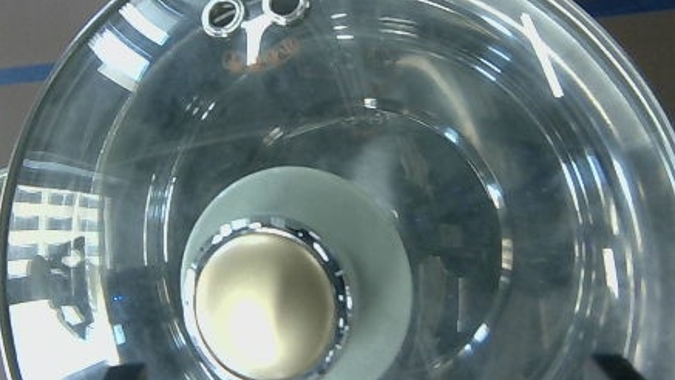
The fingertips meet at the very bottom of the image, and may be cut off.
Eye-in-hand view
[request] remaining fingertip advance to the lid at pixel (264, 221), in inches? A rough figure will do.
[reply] 1 inch.
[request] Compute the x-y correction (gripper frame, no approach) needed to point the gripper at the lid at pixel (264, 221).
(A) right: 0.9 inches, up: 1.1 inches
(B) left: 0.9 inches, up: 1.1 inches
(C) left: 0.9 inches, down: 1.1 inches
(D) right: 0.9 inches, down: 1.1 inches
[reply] (B)
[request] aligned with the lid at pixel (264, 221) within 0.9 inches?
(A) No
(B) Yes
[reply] (A)
